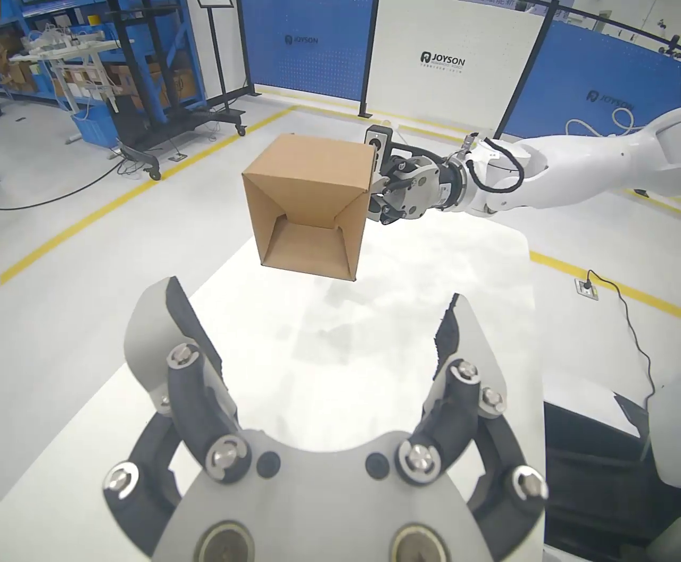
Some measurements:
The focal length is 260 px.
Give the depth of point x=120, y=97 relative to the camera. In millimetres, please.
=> That's 1627 mm.
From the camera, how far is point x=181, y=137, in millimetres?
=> That's 2276 mm.
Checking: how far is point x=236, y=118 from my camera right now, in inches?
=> It's about 89.5 in away.
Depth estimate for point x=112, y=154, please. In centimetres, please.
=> About 205.7 cm from the camera.
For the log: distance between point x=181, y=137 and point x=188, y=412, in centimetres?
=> My estimate is 291.5 cm.
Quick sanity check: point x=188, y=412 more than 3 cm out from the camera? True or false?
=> true
